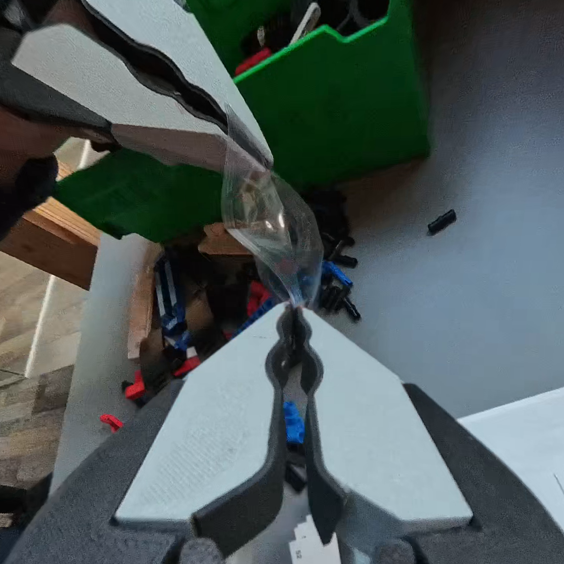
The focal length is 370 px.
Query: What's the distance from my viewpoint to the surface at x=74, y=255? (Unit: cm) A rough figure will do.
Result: 88 centimetres
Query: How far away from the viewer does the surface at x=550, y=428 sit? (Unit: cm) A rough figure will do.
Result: 15 centimetres
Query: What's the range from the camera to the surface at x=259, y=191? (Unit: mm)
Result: 167 millimetres
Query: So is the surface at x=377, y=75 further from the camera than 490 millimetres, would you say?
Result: no
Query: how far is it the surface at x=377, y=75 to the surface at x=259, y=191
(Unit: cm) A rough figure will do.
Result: 9 centimetres
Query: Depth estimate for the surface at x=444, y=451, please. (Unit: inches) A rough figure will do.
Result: 3 inches
